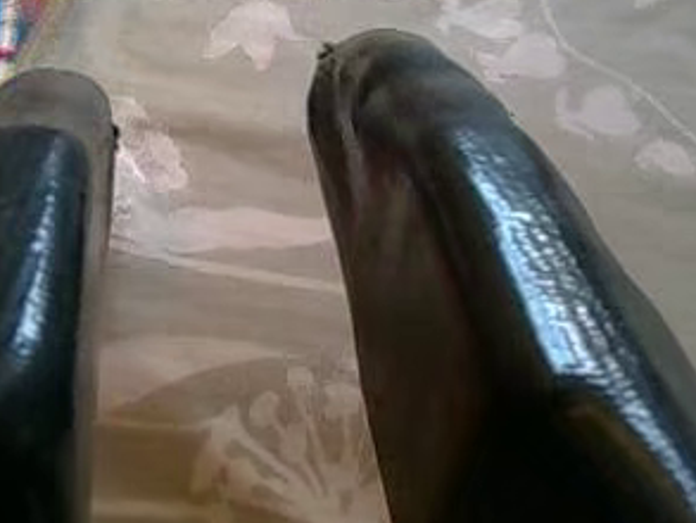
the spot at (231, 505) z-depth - 25 centimeters.
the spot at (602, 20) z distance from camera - 33 centimeters.
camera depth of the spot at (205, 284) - 26 centimeters.
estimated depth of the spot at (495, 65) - 31 centimeters.
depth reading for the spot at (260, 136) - 29 centimeters.
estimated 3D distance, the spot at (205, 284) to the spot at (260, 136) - 5 centimeters.
